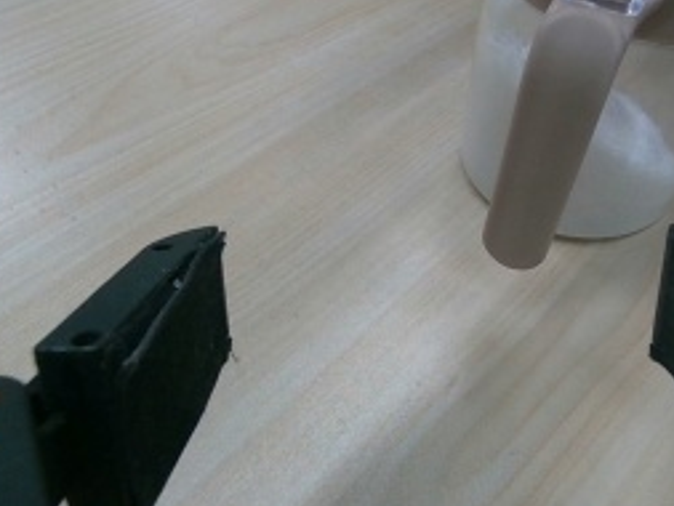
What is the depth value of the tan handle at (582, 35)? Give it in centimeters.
Estimated at 11.2 centimeters.
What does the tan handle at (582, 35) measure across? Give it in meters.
Best guess: 0.017 meters.
